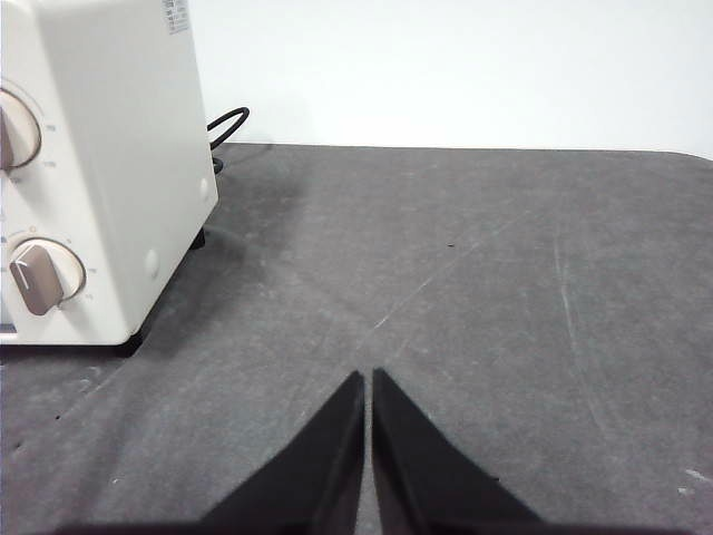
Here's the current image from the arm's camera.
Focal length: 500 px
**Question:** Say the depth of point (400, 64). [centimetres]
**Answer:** 64.5

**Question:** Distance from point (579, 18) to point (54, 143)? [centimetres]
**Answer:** 60.4

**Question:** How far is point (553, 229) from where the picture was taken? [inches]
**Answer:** 19.4

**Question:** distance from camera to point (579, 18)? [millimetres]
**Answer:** 610

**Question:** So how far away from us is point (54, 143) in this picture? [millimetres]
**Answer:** 231

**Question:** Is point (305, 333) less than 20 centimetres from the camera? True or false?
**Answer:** False.

